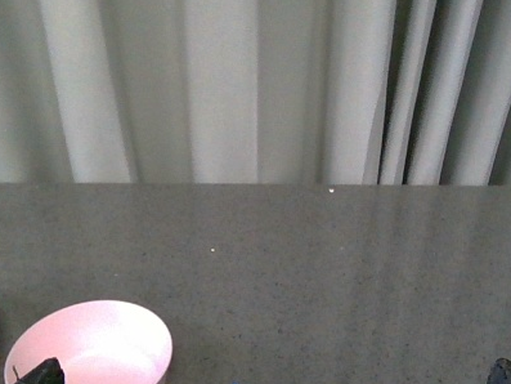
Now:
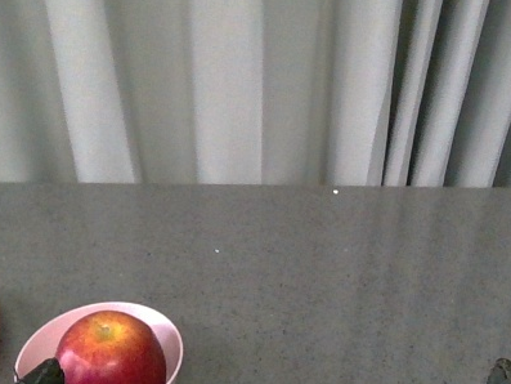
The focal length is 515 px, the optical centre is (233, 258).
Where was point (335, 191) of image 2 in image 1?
[331, 190]
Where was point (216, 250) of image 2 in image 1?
[212, 249]
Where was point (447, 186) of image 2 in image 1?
[443, 184]
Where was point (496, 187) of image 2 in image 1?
[492, 185]
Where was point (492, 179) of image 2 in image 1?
[488, 177]
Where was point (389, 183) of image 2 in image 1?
[385, 182]
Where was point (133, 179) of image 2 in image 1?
[128, 179]
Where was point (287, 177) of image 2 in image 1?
[283, 176]
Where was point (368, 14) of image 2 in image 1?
[363, 13]
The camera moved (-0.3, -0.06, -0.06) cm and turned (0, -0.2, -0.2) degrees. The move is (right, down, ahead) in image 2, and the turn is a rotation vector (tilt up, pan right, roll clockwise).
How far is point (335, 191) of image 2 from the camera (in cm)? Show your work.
Match in image 1: (331, 190)
Lens distortion: small
Without the rotation = (331, 190) rotated by (0, 0.2, 0.2) degrees = (333, 190)
Shift in x = 333 − 335 = -2 px, too small to triangulate
Estimated depth ≈ 71.7 cm
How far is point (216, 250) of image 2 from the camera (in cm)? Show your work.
Match in image 1: (212, 249)
Lens distortion: small
Without the rotation = (212, 249) rotated by (0, 0.2, 0.2) degrees = (214, 249)
Shift in x = 214 − 216 = -2 px, too small to triangulate
Estimated depth ≈ 57.4 cm
